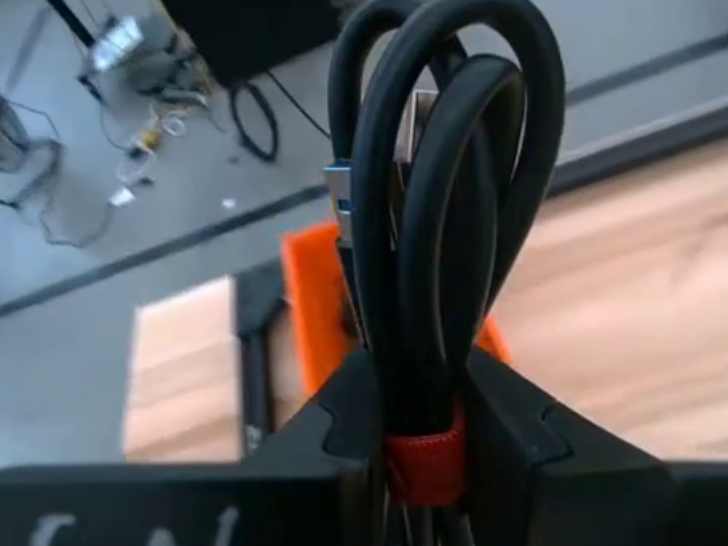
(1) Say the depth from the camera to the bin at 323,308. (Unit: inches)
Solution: Approximately 14.5 in.
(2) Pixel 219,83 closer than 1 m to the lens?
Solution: nope
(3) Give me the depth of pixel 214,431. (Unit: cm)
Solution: That's 38.5 cm.
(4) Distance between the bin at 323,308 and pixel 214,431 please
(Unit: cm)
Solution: My estimate is 12.5 cm.
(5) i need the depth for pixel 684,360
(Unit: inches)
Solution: Estimated at 12.2 in.
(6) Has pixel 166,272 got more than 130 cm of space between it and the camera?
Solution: yep
